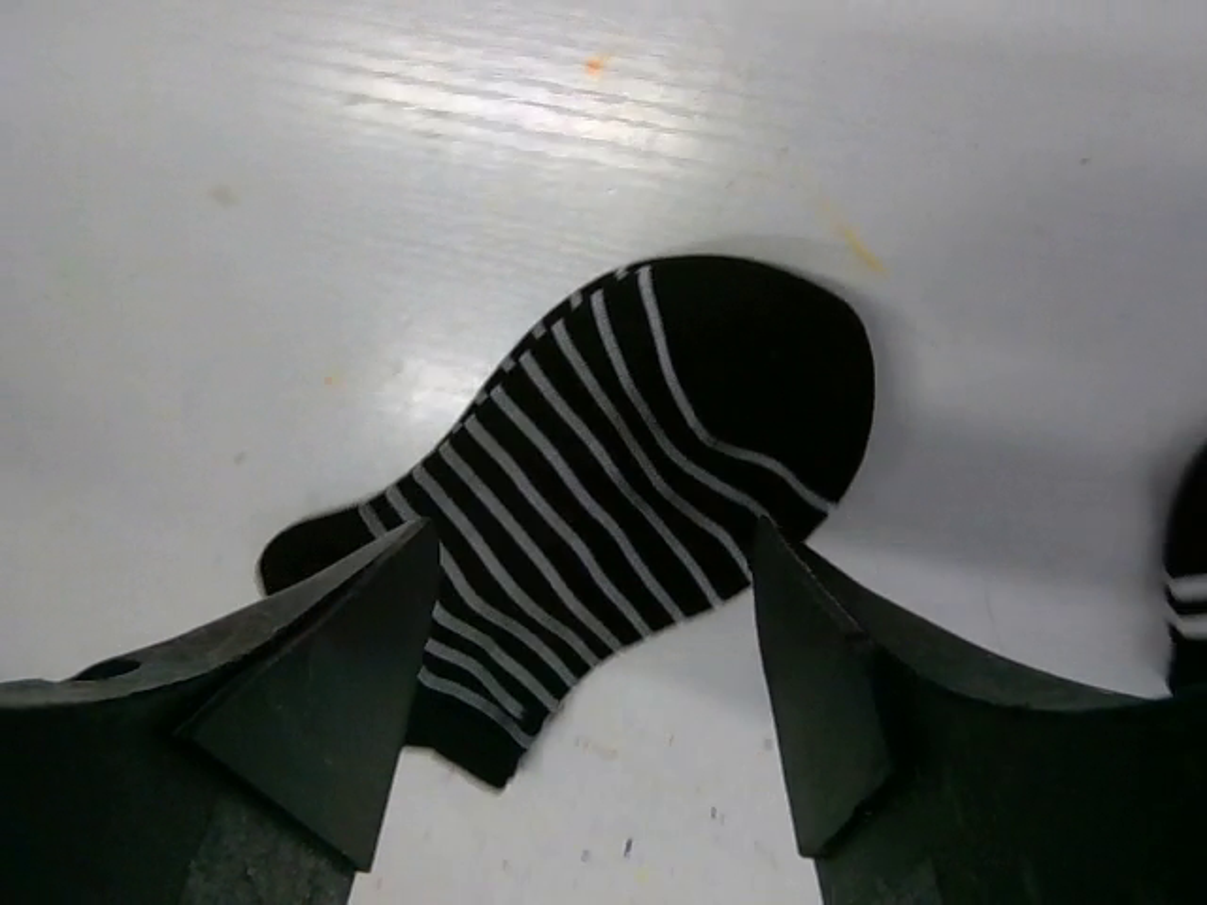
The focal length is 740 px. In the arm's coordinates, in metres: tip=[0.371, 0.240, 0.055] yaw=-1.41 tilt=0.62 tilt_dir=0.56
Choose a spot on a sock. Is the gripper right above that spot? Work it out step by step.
Sock: pixel (685, 400)
Spot straight below the gripper: (640, 478)
Offset right in the image ≈ 0.012 m
Offset up in the image ≈ 0.021 m
Image right, in the arm's axes = (cos(yaw), sin(yaw)) = (cos(-1.41), sin(-1.41)) = (0.160, -0.987)
Image up, in the arm's axes = (-sin(yaw), cos(yaw)) = (0.987, 0.160)
Move = offset right * image right + offset up * image up = 0.012 * (0.160, -0.987) + 0.021 * (0.987, 0.160) = (0.023, -0.008) m
New position = tip + move = (0.371, 0.240) + (0.023, -0.008) = (0.394, 0.232) m
Distance to move = sqrt(0.023^2 + (-0.008)^2) = 0.024 m
Lined up (within 0.02 m)? 0.024 >= 0.02, so no
